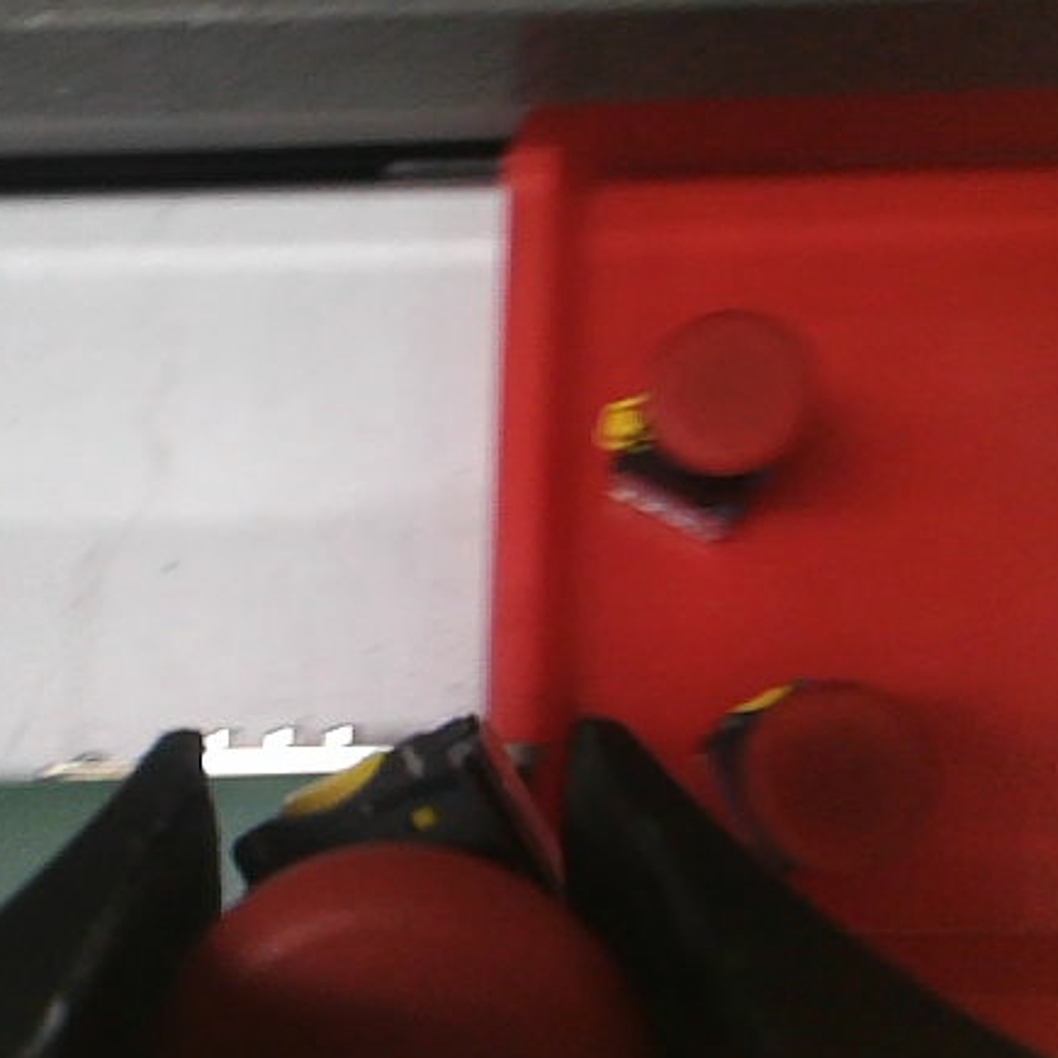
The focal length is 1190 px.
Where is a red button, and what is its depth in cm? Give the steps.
Pixel: (730, 373)
Edge pixels: (729, 312), (729, 473)
Size in pixels = 473 − 312 = 161 px
Real size ≈ 3.7 cm
Distance from the camera = focal length × real size ÷ size in pixels = 1190 × 3.7 ÷ 161 = 27.3 cm
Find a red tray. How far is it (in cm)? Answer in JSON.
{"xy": [959, 546], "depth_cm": 32.6}
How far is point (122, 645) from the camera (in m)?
0.35
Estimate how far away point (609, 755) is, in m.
0.10
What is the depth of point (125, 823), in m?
0.09
